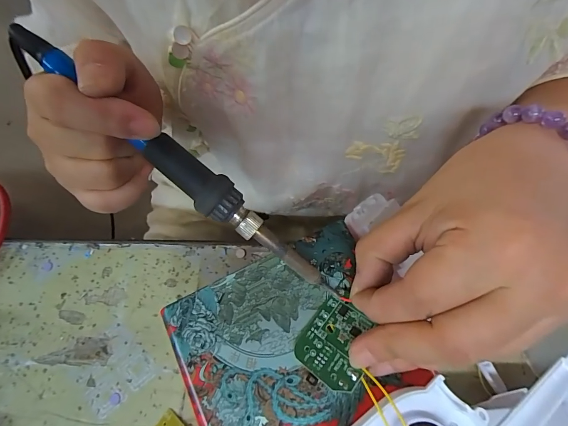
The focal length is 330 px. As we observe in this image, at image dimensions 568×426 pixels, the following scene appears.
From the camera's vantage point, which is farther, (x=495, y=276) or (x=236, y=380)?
(x=236, y=380)

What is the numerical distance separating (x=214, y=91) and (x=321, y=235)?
118 mm

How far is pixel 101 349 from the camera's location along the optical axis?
0.27m

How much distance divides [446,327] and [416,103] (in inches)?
5.43

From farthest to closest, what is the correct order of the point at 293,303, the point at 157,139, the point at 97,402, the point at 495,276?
the point at 97,402, the point at 293,303, the point at 157,139, the point at 495,276

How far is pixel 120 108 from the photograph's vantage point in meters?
0.14

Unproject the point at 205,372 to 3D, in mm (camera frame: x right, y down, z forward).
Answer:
(-41, 81, 169)

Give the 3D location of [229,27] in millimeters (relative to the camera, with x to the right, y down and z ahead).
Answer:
(-31, -104, 180)

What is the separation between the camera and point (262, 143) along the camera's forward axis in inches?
9.32

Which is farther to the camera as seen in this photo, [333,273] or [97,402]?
[97,402]

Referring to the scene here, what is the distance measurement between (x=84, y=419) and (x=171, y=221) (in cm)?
23.2

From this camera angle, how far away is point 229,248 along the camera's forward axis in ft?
0.94

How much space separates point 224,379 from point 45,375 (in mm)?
193

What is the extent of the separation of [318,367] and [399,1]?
0.606 ft

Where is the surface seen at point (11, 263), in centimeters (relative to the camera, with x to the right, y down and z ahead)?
(-25.5, 4.7, 29.4)

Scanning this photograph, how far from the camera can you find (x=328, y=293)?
180 millimetres

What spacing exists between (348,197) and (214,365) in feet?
0.62

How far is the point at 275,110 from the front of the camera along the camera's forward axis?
0.703ft

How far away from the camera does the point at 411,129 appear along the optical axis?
0.23 meters

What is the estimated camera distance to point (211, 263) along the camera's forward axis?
284 mm

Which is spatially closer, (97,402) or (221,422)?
(221,422)

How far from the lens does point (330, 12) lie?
0.580 feet

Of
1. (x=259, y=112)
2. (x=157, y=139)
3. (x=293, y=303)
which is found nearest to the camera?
(x=157, y=139)
